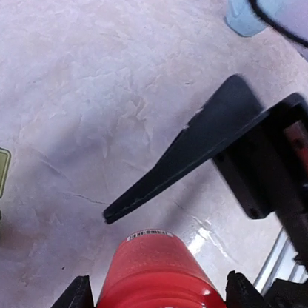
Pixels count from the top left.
Q: How far into the scene is the tabletop located at (103, 70), counting from the camera? In m, please. Return JSON.
A: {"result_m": 0.279}
Q: Now determine: the red bottle located at (158, 277) or the surface at (36, 142), which is farther from the camera? Return JSON.
A: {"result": "surface at (36, 142)"}
Q: Which has the lower depth value, the surface at (229, 231) or the surface at (291, 145)? Return JSON.
A: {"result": "surface at (291, 145)"}
Q: Depth to the surface at (231, 258), please. In m, please. Return JSON.
A: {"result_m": 0.243}
